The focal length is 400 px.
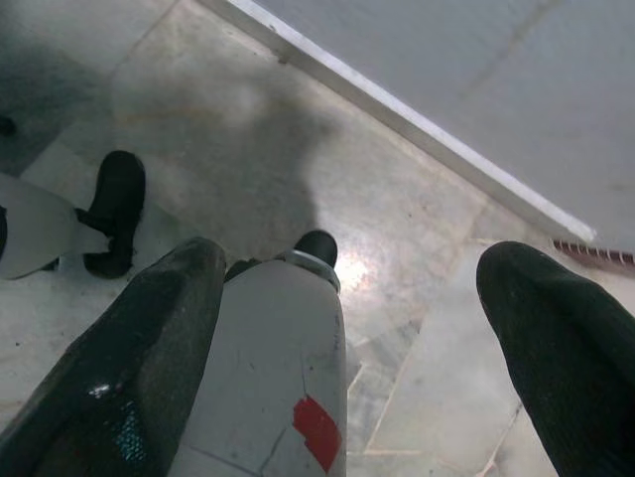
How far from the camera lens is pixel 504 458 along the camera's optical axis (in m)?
0.66

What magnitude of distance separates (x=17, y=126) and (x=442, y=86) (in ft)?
2.02

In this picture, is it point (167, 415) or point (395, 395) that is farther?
point (395, 395)

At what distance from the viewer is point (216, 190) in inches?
24.40

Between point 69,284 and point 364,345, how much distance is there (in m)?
0.48

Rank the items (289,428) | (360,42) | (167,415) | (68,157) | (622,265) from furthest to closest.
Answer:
(68,157) → (622,265) → (360,42) → (289,428) → (167,415)

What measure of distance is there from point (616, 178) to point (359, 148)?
34.1 centimetres

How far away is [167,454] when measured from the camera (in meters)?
0.07

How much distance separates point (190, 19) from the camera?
0.58 metres

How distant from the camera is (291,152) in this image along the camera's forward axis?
0.61m

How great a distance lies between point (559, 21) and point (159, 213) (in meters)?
0.56

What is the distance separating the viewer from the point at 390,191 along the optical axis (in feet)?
2.05

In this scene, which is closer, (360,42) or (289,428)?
(289,428)

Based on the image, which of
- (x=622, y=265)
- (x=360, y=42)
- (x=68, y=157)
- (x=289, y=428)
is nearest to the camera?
(x=289, y=428)

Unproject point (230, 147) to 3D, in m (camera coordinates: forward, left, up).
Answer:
(0.612, 0.134, 0.133)

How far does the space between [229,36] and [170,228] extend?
0.987 feet

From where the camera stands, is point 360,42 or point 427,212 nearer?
point 360,42

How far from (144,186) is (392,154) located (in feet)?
1.26

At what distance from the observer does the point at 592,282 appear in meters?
0.07

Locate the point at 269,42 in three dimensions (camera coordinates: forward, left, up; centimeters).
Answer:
(54.6, 6.7, 26.3)

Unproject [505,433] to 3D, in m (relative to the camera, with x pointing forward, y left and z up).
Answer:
(0.657, -0.308, -0.327)

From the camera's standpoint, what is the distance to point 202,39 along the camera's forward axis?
590mm

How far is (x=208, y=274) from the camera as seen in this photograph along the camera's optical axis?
0.281ft
